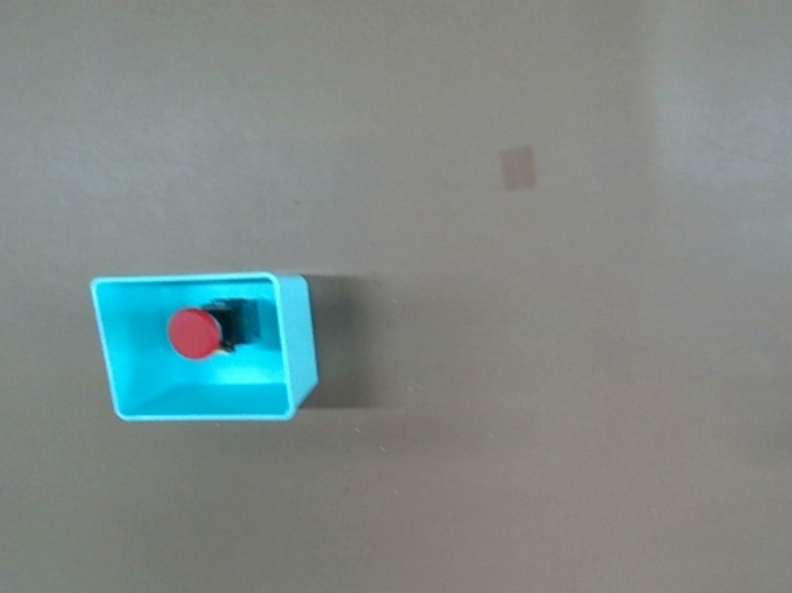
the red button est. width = 38 millimetres.
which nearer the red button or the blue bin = The red button.
